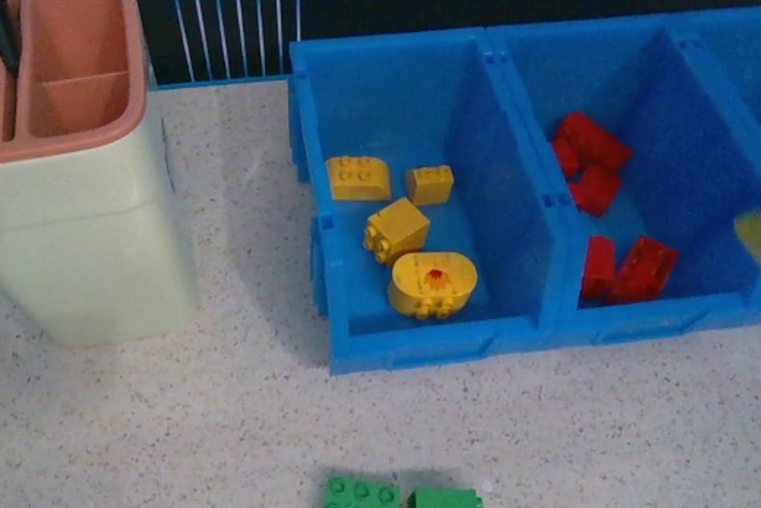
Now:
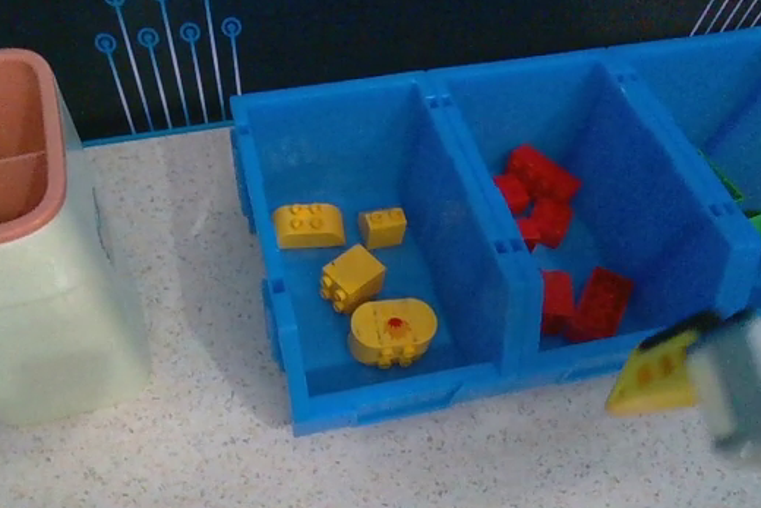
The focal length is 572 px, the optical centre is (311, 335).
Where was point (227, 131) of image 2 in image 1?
[284, 82]
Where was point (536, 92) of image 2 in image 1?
[597, 57]
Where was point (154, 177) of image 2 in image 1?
[210, 124]
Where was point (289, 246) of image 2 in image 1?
[336, 197]
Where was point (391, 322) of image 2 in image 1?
[432, 274]
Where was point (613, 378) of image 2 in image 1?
[653, 347]
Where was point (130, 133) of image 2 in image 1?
[190, 81]
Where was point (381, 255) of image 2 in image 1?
[426, 210]
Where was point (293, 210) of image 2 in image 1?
[342, 162]
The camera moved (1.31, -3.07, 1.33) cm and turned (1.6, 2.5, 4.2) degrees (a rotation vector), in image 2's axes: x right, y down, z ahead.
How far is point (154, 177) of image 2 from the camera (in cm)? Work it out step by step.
In image 1: (210, 124)
Lens distortion: small
Without the rotation = (210, 124) rotated by (-1.6, -2.5, -4.2) degrees = (171, 149)
Disparity in y = 149 - 177 = -28 px
Pixels from centre = 149 - 335 = -186 px
Depth = (focal length * move down - pixels from centre * move ahead) / disparity = (572 * (-3.07) - (-186) * 1.33) / (-28) = (-1756.04 - (-247.38)) / (-28) = -1508.66 / (-28) = 53.9 cm
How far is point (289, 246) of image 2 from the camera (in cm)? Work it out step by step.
In image 1: (336, 197)
Lens distortion: small
Without the rotation = (336, 197) rotated by (-1.6, -2.5, -4.2) degrees = (301, 213)
Disparity in y = 213 - 246 = -33 px
Pixels from centre = 213 - 335 = -122 px
Depth = (focal length * move down - pixels from centre * move ahead) / disparity = (572 * (-3.07) - (-122) * 1.33) / (-33) = (-1756.04 - (-162.26)) / (-33) = -1593.78 / (-33) = 48.3 cm
